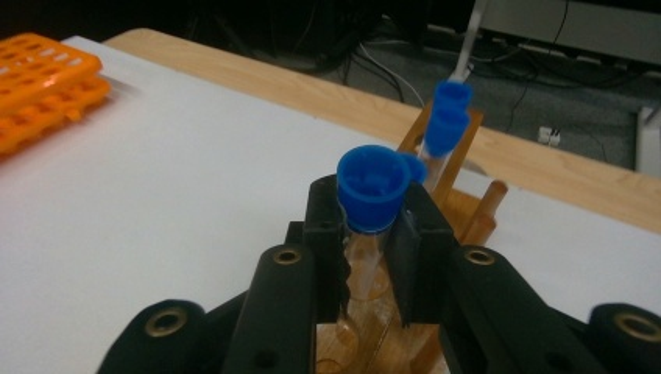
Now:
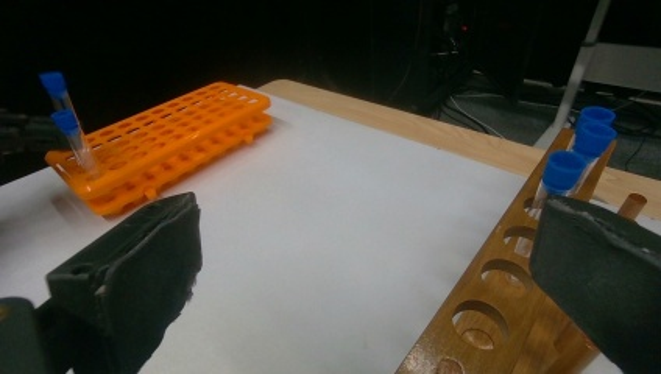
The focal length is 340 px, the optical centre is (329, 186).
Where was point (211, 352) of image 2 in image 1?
out of view
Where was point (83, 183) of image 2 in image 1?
out of view
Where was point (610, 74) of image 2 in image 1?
[502, 21]
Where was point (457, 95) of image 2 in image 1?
[367, 42]
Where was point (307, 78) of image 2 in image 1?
[201, 23]
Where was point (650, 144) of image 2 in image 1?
[533, 89]
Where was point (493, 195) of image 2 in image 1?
hidden
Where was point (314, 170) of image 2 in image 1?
[162, 153]
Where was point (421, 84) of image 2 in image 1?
[328, 31]
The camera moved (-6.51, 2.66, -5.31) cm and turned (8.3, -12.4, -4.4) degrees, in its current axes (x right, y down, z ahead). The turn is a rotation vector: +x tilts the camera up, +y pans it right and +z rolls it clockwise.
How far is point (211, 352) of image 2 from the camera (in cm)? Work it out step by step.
In image 1: out of view, so can't triangulate
Depth by eye ≈ 23.3 cm
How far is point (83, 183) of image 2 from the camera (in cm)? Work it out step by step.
In image 1: out of view, so can't triangulate
Depth by eye ≈ 32.6 cm
